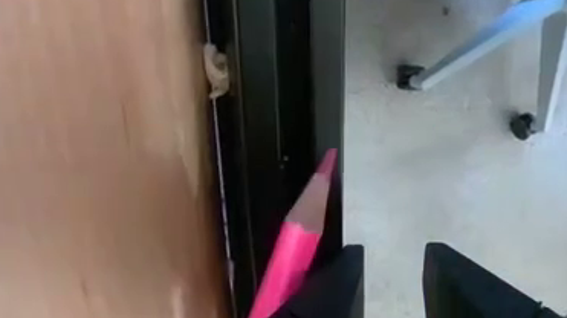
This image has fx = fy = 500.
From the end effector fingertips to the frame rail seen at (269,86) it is 4.8 cm.
